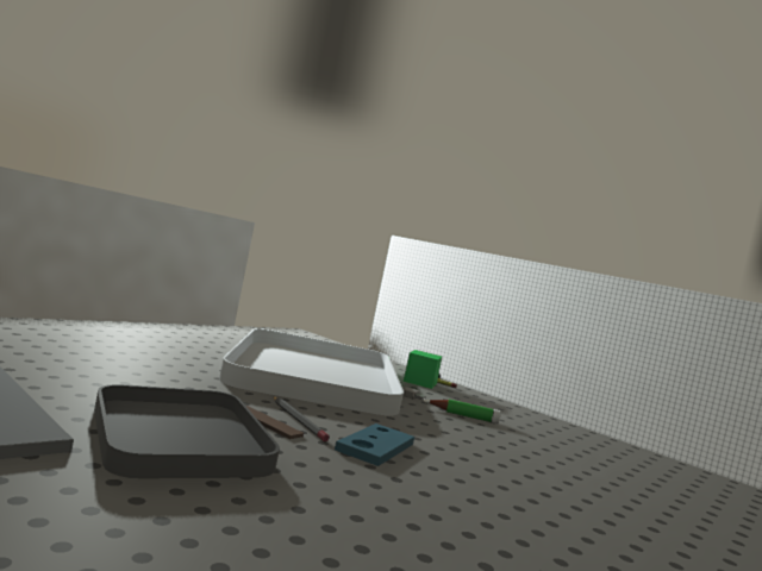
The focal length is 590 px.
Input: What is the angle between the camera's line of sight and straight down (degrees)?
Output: roughly 87 deg
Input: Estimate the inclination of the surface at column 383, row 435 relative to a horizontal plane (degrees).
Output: roughly 3 deg
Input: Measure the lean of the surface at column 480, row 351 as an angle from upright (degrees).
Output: roughly 0 deg
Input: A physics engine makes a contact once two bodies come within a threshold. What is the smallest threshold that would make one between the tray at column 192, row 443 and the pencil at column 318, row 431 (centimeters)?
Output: roughly 6 cm
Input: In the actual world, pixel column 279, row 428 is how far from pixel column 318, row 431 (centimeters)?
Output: roughly 4 cm
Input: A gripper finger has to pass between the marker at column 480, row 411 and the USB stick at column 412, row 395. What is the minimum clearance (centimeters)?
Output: roughly 2 cm
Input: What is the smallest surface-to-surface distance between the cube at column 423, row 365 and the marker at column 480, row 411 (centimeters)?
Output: roughly 11 cm
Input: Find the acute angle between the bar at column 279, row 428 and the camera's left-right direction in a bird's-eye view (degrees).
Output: roughly 36 deg
